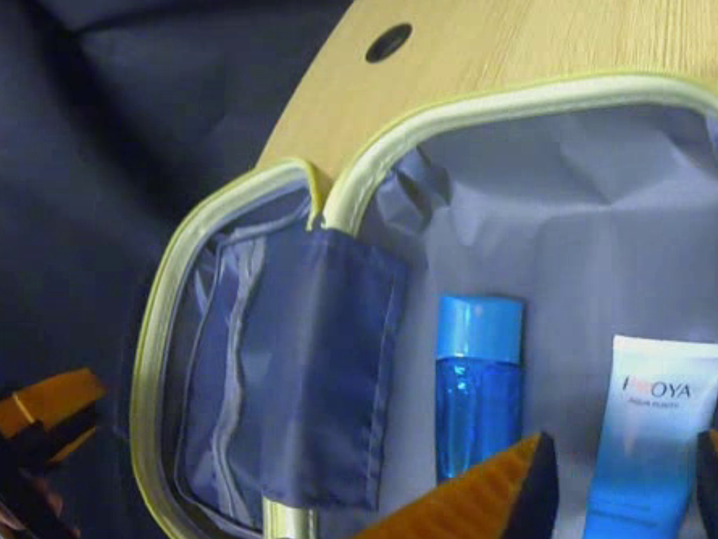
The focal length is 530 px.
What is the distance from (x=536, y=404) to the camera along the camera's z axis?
0.729ft

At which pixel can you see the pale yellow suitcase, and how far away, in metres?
(547, 99), 0.190 metres

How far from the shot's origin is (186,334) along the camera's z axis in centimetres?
43.5

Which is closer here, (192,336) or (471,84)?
(471,84)

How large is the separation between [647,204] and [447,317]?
11.0 cm

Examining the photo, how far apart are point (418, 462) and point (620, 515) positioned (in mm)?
112

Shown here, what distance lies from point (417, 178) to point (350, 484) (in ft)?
0.58

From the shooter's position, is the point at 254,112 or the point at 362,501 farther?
the point at 254,112

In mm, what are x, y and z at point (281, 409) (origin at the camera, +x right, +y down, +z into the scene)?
(-42, 72, 241)

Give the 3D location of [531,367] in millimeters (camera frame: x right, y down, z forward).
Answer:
(78, 53, 230)

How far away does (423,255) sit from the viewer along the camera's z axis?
280 mm

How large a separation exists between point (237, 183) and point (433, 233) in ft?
0.49

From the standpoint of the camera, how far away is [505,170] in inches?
9.44

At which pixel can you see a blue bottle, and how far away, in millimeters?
(476, 384), 221 millimeters

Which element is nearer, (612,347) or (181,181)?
(612,347)

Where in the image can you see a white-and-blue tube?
(647,465)

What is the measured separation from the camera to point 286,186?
31.3 centimetres

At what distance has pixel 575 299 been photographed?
22.4 centimetres

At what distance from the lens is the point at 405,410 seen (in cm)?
26.3

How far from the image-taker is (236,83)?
67.4 cm
